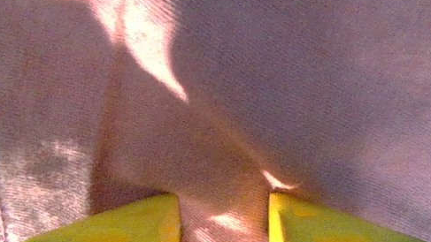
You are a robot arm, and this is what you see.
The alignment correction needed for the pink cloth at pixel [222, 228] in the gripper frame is 0 millimeters right and 4 millimeters down.
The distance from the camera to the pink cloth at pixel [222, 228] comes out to 93 millimeters.
